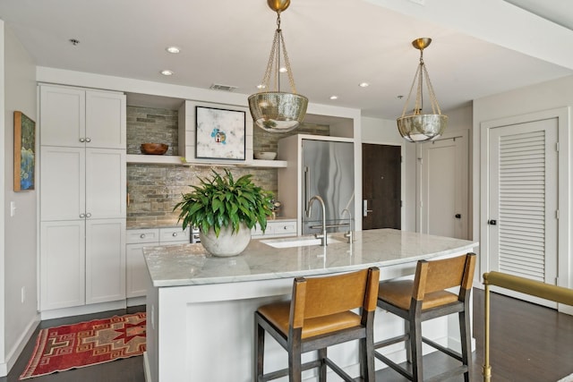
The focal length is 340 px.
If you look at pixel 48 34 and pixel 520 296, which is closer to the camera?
pixel 48 34

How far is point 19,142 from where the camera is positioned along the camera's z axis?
2.70 m

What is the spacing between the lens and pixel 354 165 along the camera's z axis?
5.09 meters

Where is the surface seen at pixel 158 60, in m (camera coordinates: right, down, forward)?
(-1.22, -1.24, 3.19)

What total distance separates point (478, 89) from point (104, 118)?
4358mm

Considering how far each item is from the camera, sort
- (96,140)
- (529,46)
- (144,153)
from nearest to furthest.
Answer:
1. (529,46)
2. (96,140)
3. (144,153)

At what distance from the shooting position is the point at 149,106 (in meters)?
4.39

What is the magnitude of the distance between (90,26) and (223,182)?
66.4 inches

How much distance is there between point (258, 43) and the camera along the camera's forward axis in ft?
9.27

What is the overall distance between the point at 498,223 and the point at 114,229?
183 inches

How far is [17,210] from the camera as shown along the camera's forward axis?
2.76m

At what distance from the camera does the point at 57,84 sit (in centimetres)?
345

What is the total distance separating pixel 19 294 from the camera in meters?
2.80

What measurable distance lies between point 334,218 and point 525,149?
249cm

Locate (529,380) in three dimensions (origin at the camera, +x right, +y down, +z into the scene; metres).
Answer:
(1.69, 1.32, 2.34)

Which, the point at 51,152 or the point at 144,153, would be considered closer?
the point at 51,152

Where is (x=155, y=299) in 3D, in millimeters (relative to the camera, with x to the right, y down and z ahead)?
(-678, 560, 1737)

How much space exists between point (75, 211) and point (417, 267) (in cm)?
336

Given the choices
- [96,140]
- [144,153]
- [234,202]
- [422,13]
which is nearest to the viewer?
[234,202]

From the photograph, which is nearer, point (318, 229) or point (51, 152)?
point (51, 152)

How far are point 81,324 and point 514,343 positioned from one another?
4.01 metres

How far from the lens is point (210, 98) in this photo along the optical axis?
4156 millimetres

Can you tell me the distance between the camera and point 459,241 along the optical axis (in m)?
2.71
